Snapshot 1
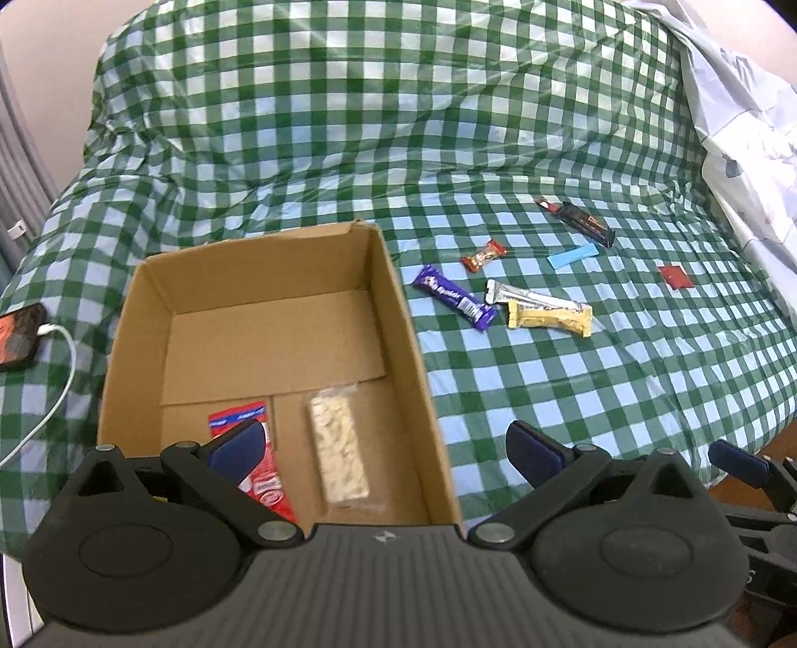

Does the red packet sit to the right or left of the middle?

left

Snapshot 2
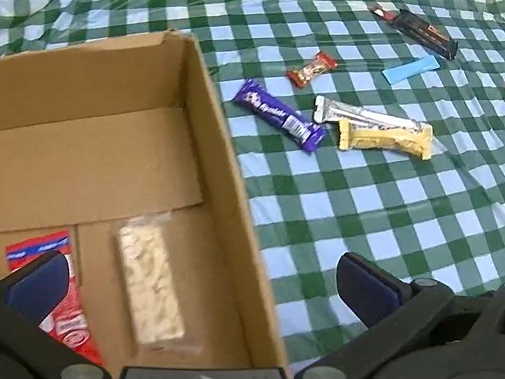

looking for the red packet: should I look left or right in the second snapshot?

left

